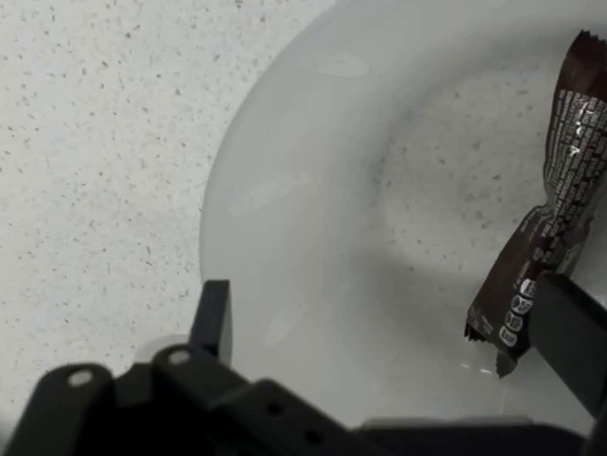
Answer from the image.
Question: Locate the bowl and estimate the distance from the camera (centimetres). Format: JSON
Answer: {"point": [280, 165], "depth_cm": 20}

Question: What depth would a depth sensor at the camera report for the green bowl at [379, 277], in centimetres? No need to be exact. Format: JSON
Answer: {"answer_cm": null}

